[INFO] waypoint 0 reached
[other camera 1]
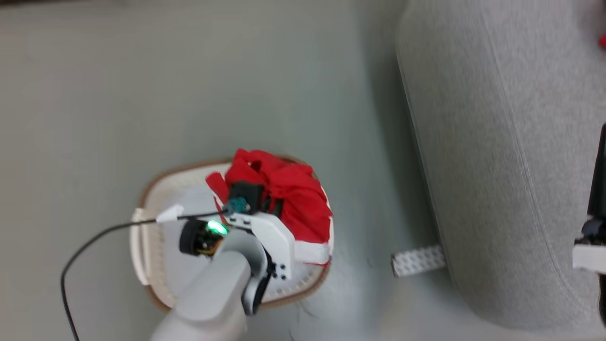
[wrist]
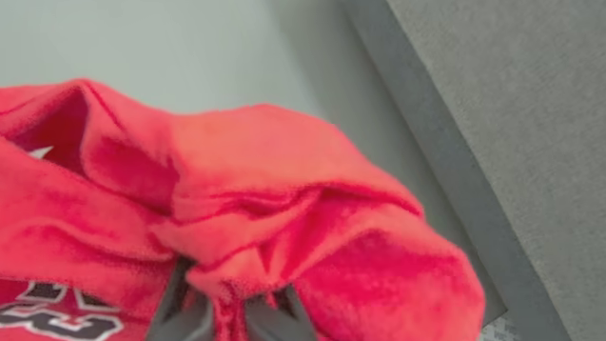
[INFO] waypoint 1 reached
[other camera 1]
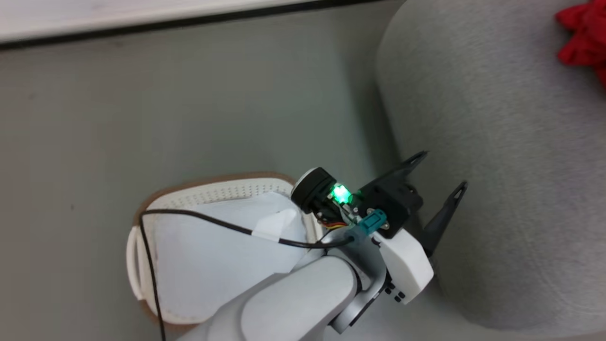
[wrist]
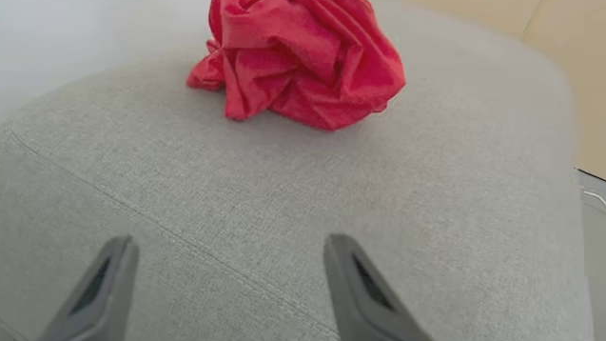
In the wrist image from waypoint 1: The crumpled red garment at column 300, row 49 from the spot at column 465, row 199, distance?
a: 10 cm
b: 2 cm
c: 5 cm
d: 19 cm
d
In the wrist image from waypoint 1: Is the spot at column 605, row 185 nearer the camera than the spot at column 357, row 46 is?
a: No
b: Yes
a
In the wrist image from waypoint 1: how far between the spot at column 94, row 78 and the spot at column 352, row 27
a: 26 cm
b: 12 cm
a
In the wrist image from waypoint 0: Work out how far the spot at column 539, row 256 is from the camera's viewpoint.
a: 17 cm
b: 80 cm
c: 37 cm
c
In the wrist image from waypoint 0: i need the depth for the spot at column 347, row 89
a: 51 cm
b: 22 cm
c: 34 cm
a
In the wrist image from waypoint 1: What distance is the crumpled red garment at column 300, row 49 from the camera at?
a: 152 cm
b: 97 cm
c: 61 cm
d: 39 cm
d
